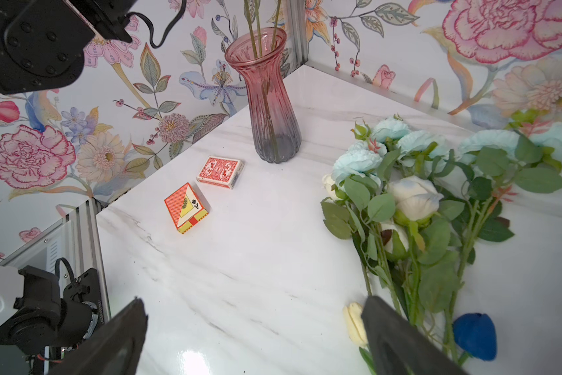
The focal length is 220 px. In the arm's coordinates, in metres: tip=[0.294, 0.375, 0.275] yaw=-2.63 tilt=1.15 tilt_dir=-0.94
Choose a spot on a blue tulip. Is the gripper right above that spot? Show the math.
Blue tulip: pixel (474, 326)
Where the gripper would land: (305, 358)
Error right in the image: about 0.186 m
Error up in the image: about 0.022 m
Image right, in the arm's axes = (cos(yaw), sin(yaw)) = (cos(-2.63), sin(-2.63)) = (-0.872, -0.490)
Image up, in the arm's axes = (-sin(yaw), cos(yaw)) = (0.490, -0.872)
Move = error right * image right + error up * image up = 0.186 * (-0.872, -0.490) + 0.022 * (0.490, -0.872) = (-0.151, -0.110) m
Goal = tip + move = (0.294, 0.375) + (-0.151, -0.110) = (0.143, 0.265) m
Distance to move = sqrt((-0.151)^2 + (-0.110)^2) = 0.187 m
Lined up (within 0.02 m)? 0.187 >= 0.02, so no
